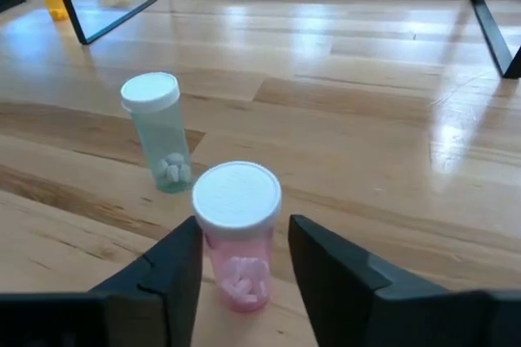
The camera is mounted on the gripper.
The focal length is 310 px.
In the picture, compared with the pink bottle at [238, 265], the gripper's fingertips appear higher.
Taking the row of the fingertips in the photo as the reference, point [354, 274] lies below it.
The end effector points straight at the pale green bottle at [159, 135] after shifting 4 centimetres left and 2 centimetres up.
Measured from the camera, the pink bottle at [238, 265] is 10 centimetres away.
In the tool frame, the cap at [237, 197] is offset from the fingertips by 1 centimetre left, 2 centimetres up and 2 centimetres back.
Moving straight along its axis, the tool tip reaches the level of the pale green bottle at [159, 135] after 5 centimetres.
